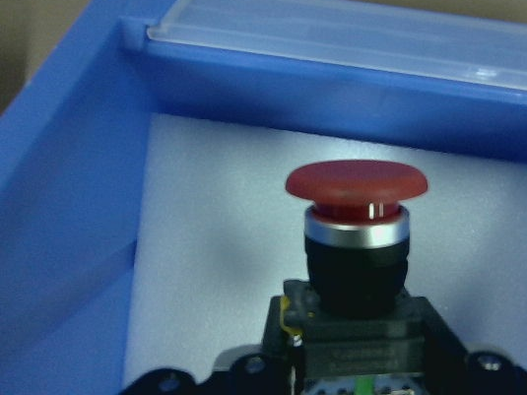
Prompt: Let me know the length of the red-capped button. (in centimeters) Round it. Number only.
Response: 4

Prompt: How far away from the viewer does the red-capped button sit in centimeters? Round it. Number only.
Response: 13

